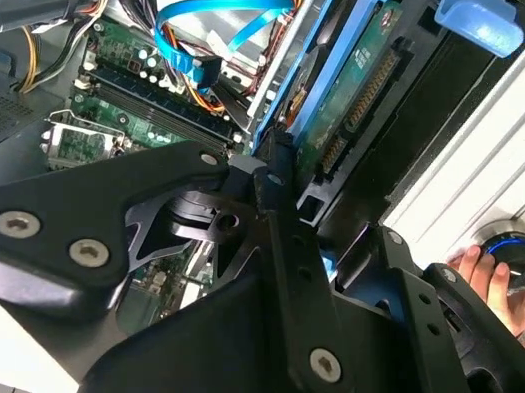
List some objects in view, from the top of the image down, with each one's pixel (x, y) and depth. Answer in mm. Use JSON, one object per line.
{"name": "green motherboard", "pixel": [363, 76], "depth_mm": 117}
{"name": "green motherboard", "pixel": [92, 129], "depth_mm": 376}

